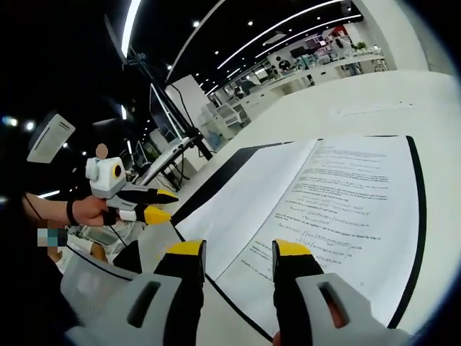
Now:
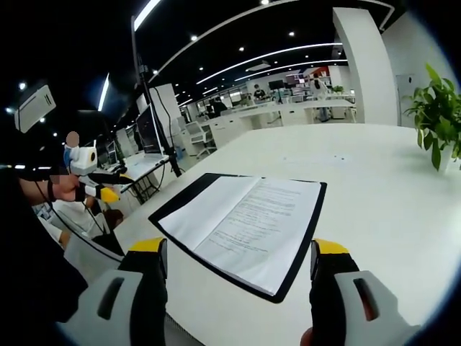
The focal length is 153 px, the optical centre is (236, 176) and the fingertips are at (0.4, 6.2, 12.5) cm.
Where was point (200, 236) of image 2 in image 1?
[238, 242]
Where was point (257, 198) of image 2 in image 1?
[321, 172]
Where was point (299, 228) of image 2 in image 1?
[408, 214]
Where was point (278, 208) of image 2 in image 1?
[361, 187]
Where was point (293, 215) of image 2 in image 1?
[390, 195]
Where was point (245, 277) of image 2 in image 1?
out of view
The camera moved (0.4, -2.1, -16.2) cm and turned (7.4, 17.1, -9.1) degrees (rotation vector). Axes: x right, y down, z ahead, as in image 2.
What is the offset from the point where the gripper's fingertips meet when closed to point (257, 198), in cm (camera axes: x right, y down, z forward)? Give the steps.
Match in image 1: (321, 172)
Lens distortion: too large to triangulate
Depth by eye: about 38.6 cm
Right of the camera: about 5.4 cm
Down from the camera: about 5.7 cm
From the fingertips = (right, down, depth) - fingertips = (5.4, 5.7, 38.6) - (0.4, 6.2, 12.5) = (5.0, -0.5, 26.1) cm
Between the fingers? no
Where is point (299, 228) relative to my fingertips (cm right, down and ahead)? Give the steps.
Match in image 1: (408, 214)
Lens distortion: too large to triangulate
Depth by eye: about 26.2 cm
Right of the camera: about 12.0 cm
Down from the camera: about 10.0 cm
From the fingertips = (right, down, depth) - fingertips = (12.0, 10.0, 26.2) - (0.4, 6.2, 12.5) = (11.6, 3.8, 13.7) cm
Between the fingers? no
